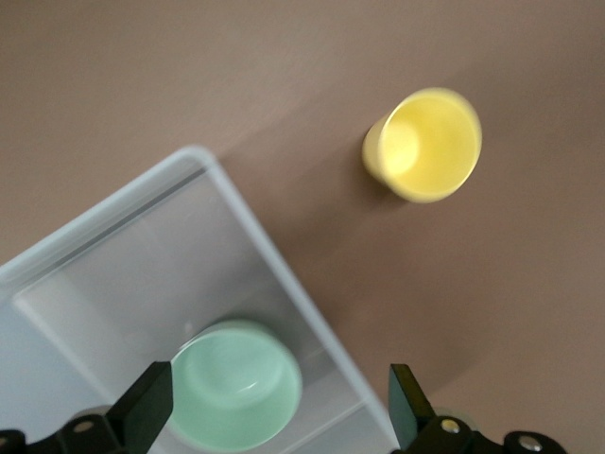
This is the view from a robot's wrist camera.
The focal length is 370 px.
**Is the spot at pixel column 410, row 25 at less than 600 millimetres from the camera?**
Yes.

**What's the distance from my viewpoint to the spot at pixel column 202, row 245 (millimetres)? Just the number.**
336

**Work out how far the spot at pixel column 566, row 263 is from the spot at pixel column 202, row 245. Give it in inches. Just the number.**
14.9

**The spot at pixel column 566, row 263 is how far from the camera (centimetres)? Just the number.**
39.0

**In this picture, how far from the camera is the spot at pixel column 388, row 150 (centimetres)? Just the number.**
33.9

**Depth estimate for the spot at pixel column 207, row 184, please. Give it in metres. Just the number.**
0.325

